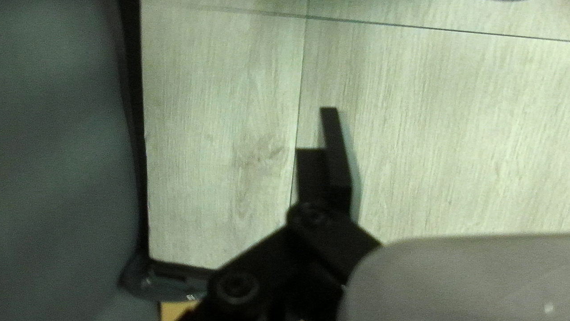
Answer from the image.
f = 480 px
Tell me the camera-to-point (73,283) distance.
Approximately 449 millimeters.
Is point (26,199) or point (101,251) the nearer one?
It looks like point (26,199) is nearer.
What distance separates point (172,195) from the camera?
Roughly 520 millimeters from the viewpoint.
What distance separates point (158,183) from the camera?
It's roughly 515 millimeters from the lens.
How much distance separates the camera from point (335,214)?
Somewhere near 107 millimeters.
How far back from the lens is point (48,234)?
Maybe 411 millimeters.
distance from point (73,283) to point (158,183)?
~125 millimeters
